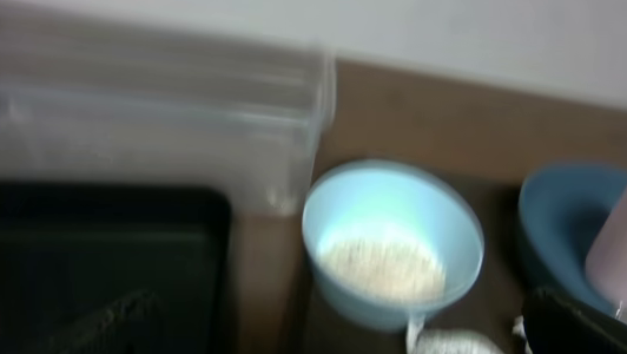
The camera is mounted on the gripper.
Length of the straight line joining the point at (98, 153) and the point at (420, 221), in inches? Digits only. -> 10.7
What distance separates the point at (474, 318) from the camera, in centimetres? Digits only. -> 25.6
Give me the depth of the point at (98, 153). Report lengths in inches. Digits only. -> 13.2
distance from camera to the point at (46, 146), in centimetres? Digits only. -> 33.7
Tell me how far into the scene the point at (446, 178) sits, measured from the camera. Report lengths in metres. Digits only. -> 0.371
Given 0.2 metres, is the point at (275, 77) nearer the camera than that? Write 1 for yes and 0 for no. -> 0
